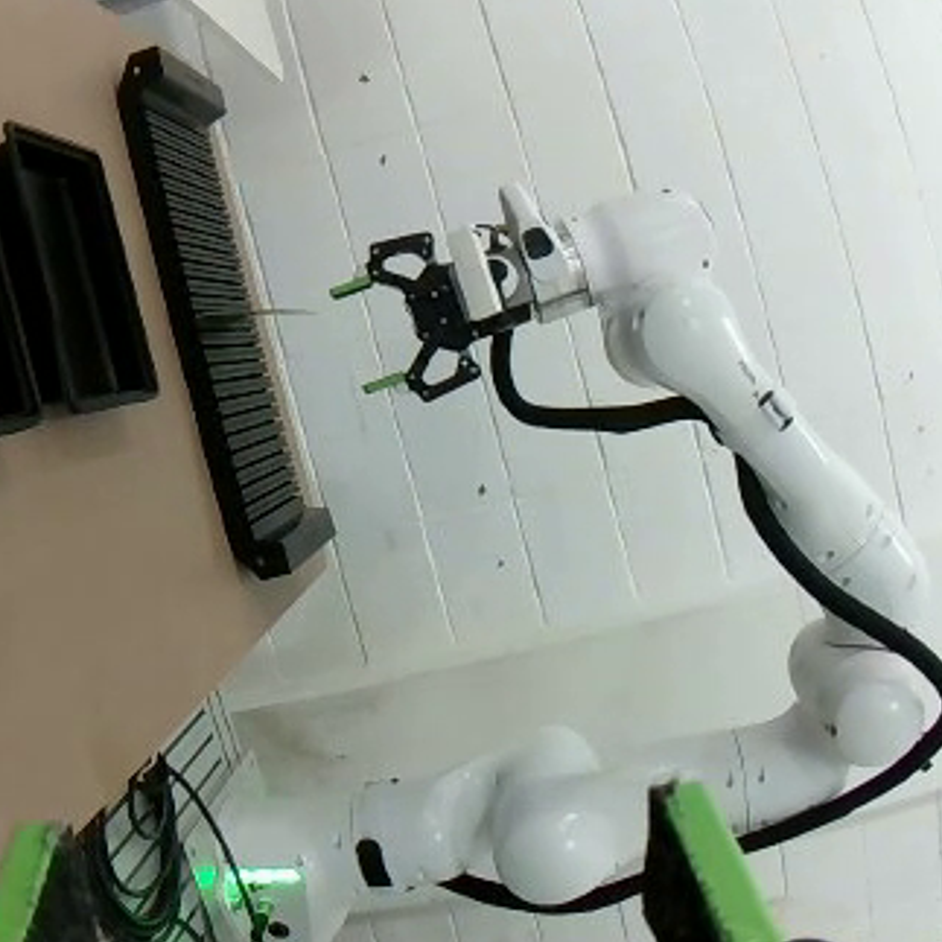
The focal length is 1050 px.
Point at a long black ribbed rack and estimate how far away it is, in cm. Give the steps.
Location: (170, 103)
Endpoints: (156, 51), (289, 571)
Span in the image = √((289 - 156)² + (571 - 51)²) = 537 px
Physical span ≈ 47.5 cm
Distance = focal length × physical span / span in the image = 1050 × 47.5 / 537 = 92.9 cm
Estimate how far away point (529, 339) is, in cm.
199.5
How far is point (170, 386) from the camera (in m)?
0.84
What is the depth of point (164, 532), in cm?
76.8
